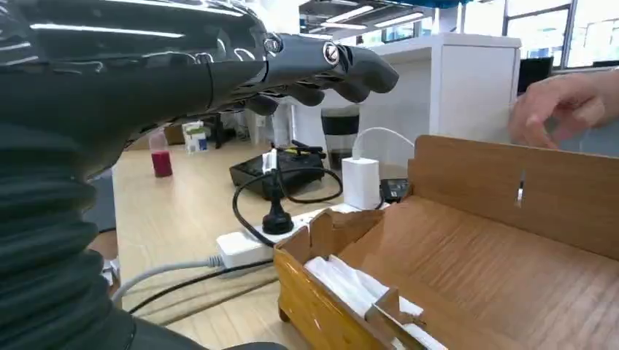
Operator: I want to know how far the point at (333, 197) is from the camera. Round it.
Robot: approx. 55cm
